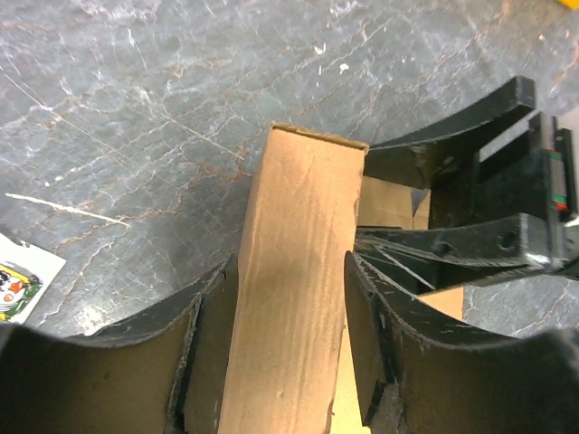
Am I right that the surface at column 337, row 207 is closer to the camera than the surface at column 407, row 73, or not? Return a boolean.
True
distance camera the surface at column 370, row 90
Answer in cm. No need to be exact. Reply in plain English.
30 centimeters, roughly.
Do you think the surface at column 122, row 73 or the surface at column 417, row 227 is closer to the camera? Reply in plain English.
That's the surface at column 122, row 73.
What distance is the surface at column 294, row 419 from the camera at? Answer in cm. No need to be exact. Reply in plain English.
The camera is 15 centimeters from the surface at column 294, row 419.
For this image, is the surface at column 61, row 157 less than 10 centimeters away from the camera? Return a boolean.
False
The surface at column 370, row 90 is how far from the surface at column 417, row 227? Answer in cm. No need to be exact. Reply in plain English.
roughly 12 centimeters
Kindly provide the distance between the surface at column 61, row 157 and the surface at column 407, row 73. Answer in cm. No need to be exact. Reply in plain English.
I get 28 centimeters.
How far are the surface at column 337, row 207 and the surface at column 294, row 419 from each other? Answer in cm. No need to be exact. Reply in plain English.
approx 10 centimeters
